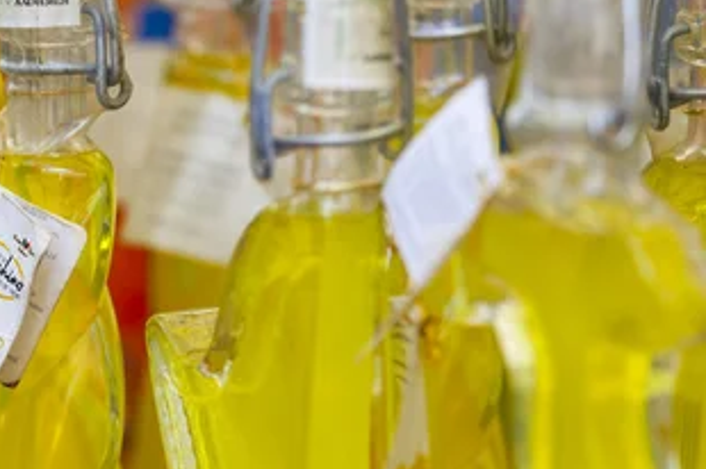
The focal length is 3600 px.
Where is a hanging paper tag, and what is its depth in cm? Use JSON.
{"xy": [442, 183], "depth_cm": 78.8}
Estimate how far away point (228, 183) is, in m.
0.961
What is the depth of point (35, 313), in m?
0.849
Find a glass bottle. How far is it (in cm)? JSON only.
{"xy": [69, 383], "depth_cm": 86.0}
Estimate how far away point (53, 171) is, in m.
0.849
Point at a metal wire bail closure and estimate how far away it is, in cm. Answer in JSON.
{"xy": [290, 73], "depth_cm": 80.9}
